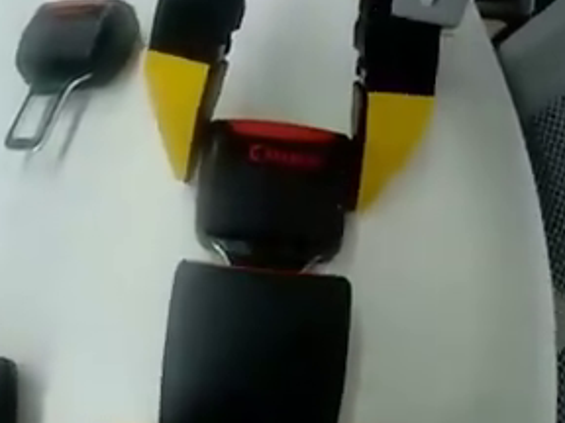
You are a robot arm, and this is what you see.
From where the camera stands, is the surface at x=224, y=38 or the surface at x=536, y=322 closer?
=> The surface at x=224, y=38
From where the camera stands, is the surface at x=297, y=4 or the surface at x=434, y=294 closer?
=> The surface at x=434, y=294
From where the camera stands, is the surface at x=12, y=163 or the surface at x=257, y=392 closer?
=> The surface at x=257, y=392
